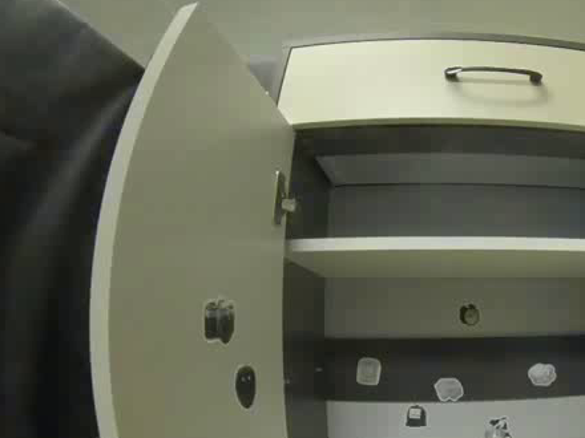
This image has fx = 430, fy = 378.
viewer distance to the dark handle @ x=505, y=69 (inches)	17
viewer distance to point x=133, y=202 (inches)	9
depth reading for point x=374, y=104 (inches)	18
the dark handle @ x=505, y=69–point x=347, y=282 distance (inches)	17
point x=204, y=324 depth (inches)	11
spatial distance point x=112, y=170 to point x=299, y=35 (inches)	75
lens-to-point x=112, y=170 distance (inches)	9
